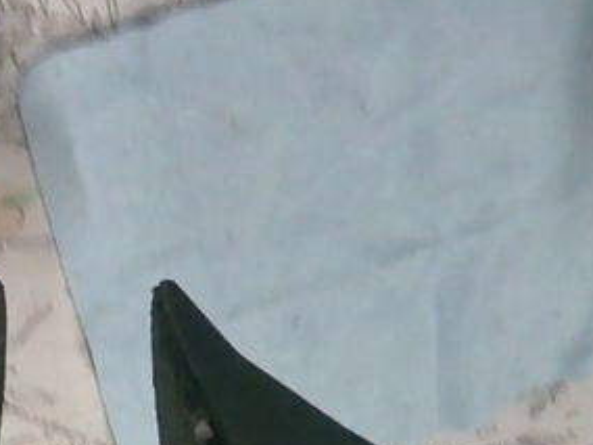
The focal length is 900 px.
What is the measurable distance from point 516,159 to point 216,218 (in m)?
0.08

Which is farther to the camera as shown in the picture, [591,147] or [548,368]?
[548,368]

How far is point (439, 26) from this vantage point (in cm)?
19.7

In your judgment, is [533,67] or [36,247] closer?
[36,247]

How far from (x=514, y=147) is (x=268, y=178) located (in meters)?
0.06

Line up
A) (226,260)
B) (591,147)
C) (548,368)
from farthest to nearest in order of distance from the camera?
1. (548,368)
2. (591,147)
3. (226,260)

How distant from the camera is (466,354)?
248mm

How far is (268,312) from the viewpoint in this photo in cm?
21.1

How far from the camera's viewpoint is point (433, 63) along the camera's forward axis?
0.20 m

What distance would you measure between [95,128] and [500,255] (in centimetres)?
11.2

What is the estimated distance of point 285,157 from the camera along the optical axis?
19.4 cm

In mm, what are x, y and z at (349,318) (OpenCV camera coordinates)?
(11, 23, 223)

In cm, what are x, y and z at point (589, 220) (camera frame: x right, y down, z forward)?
(7.1, -0.1, 24.5)

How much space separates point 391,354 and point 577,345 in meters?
0.06

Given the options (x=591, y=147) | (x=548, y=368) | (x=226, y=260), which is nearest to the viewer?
(x=226, y=260)

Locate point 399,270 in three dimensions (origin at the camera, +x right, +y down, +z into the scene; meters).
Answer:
(0.023, 0.011, 0.224)

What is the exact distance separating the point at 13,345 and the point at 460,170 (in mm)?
109

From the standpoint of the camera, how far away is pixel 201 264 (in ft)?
0.64

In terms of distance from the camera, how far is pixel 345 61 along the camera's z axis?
0.19m

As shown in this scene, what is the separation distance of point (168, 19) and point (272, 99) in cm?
2.9

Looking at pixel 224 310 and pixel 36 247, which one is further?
pixel 224 310

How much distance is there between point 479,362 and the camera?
0.825 feet

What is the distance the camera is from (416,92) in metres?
0.20
